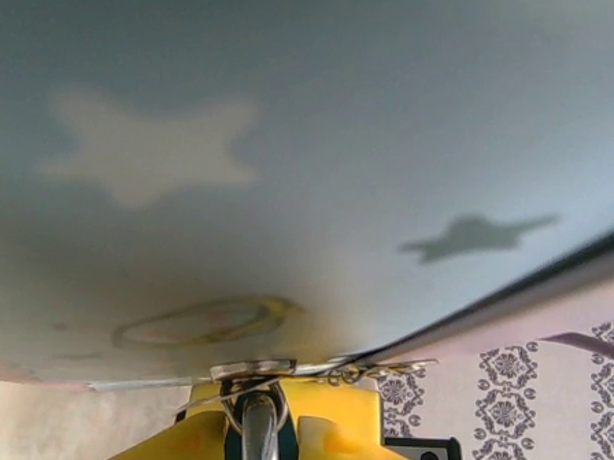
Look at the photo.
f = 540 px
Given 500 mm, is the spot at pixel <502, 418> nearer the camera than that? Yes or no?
No.
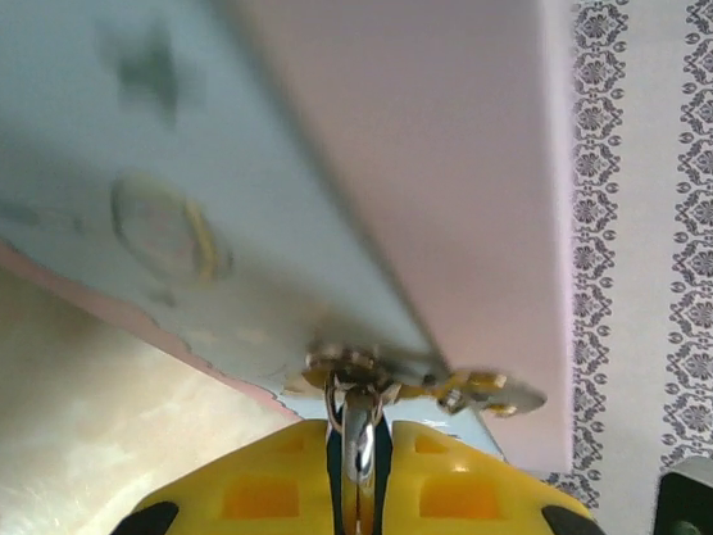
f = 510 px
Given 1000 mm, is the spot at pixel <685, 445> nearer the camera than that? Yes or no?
Yes.
